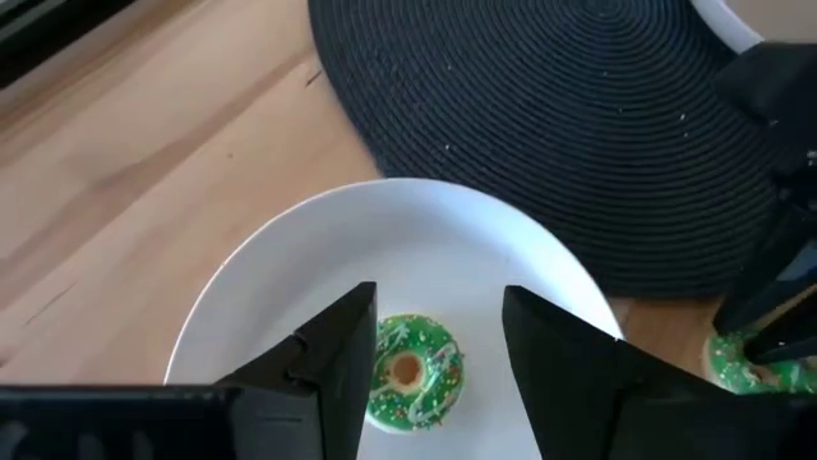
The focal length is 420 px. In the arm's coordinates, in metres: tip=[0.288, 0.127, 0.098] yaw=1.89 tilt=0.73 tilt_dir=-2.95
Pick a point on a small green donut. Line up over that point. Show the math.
Small green donut: at (411, 371)
Spot straight below the gripper: (418, 341)
Offset right in the image ≈ -0.003 m
Offset up in the image ≈ -0.012 m
Image right, in the arm's axes = (cos(yaw), sin(yaw)) = (cos(1.89), sin(1.89)) = (-0.314, 0.949)
Image up, in the arm's axes = (-sin(yaw), cos(yaw)) = (-0.949, -0.314)
Move = offset right * image right + offset up * image up = -0.003 * (-0.314, 0.949) + (-0.012) * (-0.949, -0.314) = (0.012, 0.001) m
New position = tip + move = (0.288, 0.127) + (0.012, 0.001) = (0.300, 0.128) m
Length of the move = sqrt(0.012^2 + 0.001^2) = 0.012 m
Lined up to begin with (within 0.02 m)? 0.012 < 0.02, so yes
